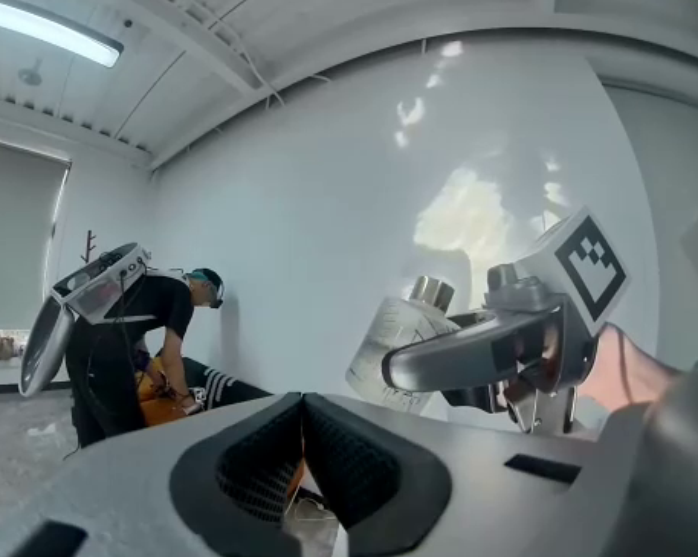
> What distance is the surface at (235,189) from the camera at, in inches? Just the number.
60.6
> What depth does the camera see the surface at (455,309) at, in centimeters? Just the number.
94.4
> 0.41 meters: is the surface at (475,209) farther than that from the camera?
Yes.
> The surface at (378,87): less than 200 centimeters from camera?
Yes.
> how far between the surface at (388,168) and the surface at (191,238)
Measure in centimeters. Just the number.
170.9
